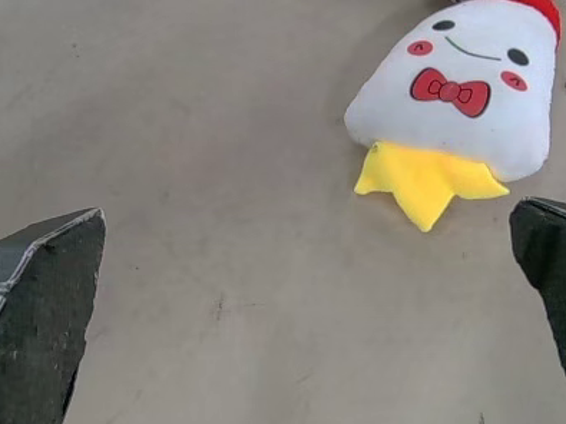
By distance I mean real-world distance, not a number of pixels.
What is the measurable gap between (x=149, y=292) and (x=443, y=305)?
113 mm

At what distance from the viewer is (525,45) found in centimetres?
23.0

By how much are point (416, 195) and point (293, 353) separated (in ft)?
0.258

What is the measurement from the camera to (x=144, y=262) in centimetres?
21.4

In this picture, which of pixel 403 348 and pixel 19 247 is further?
pixel 403 348

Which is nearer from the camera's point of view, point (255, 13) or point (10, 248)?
point (10, 248)

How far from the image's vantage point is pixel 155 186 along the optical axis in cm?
22.6

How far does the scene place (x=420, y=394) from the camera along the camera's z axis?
0.693 feet

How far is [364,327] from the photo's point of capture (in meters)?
0.218

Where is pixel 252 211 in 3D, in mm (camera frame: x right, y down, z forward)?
(-12, -1, 229)

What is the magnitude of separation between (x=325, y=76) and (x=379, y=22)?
0.155 ft

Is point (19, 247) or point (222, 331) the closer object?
point (19, 247)

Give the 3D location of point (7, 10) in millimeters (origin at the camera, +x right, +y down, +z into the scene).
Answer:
(-126, -92, 246)

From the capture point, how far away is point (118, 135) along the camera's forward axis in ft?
0.761

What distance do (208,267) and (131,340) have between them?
38mm

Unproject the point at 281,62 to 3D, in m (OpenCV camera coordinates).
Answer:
(-0.001, -0.070, 0.260)

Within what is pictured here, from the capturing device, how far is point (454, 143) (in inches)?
8.64

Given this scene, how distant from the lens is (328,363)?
0.211m

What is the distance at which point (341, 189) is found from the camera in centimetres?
23.9

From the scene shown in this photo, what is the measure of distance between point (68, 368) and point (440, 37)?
0.198 m

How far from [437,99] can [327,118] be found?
0.053 meters
